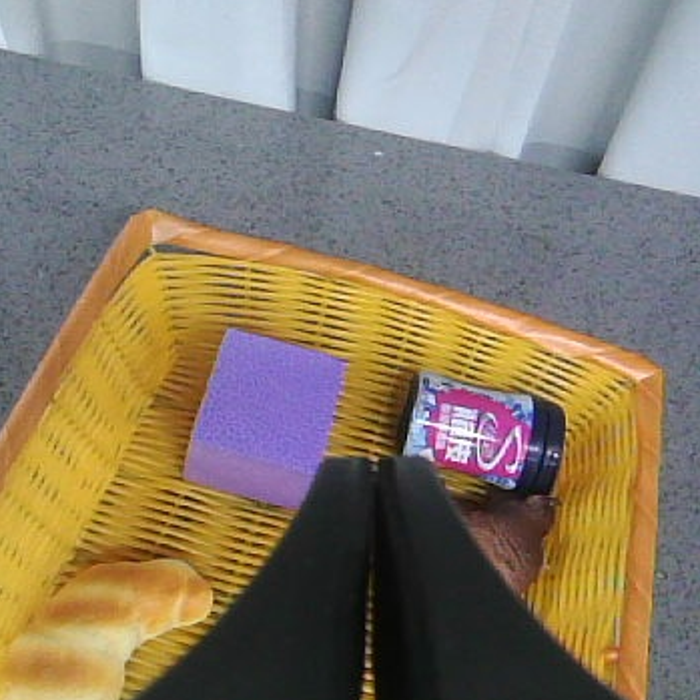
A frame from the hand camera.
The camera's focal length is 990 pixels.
gripper opening for the purple block (cm): 5.8
depth of the jar (cm): 48.6
estimated width of the jar (cm): 4.3
